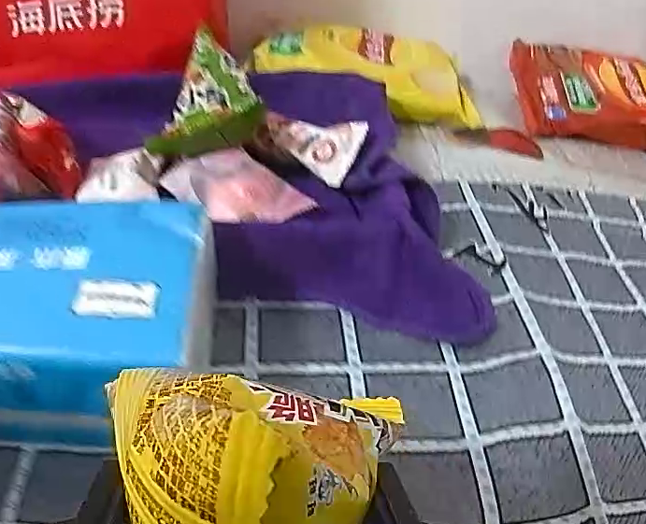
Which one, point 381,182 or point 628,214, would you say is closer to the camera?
point 381,182

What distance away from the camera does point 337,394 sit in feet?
0.733

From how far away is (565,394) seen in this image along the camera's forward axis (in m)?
0.224

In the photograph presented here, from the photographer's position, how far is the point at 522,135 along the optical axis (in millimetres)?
454

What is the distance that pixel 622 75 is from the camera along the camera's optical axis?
47.9 cm

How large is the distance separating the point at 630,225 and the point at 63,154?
13.77 inches

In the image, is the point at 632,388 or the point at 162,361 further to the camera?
the point at 632,388

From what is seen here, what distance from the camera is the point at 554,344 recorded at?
0.248m

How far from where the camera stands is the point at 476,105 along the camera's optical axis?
1.630 ft

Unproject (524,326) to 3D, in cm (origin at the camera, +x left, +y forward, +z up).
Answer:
(-9.4, 25.6, -2.8)

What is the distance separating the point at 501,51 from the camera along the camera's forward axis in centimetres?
53.1

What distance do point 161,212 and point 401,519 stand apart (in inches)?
6.17

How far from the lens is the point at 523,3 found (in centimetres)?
50.2

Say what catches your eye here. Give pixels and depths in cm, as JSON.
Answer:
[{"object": "purple towel", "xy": [331, 245], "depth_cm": 24.8}, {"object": "blue tissue pack", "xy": [22, 301], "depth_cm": 17.1}]

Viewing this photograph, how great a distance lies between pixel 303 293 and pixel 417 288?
52mm

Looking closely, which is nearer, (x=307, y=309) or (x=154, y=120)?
(x=307, y=309)

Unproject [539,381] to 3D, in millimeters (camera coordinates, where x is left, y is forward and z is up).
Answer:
(-93, 229, -48)

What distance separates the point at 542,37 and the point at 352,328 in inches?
16.86
